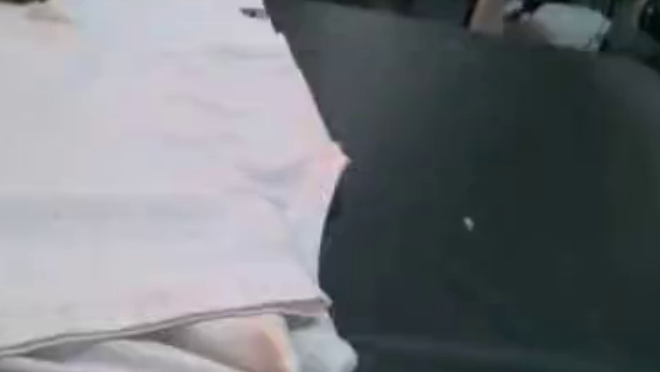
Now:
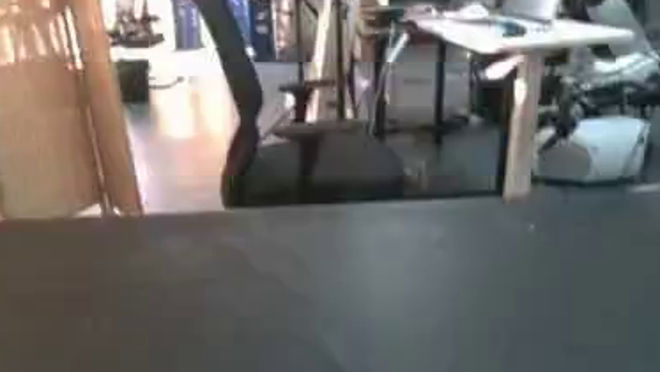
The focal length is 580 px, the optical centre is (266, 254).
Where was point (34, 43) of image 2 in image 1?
out of view
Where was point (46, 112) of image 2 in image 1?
out of view
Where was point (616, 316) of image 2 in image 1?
[512, 127]
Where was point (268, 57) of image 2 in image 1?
out of view
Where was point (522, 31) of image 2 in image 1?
out of view
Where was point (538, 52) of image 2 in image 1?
out of view
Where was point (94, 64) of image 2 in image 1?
out of view
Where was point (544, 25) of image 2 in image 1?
out of view
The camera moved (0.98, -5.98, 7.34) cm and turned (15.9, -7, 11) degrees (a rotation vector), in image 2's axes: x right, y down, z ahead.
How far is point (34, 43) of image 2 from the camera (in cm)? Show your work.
Same point in image 1: out of view, so can't triangulate
Depth by eye ~ 229.8 cm
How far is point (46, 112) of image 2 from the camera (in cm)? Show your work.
Same point in image 1: out of view, so can't triangulate
Depth by eye ~ 240.3 cm
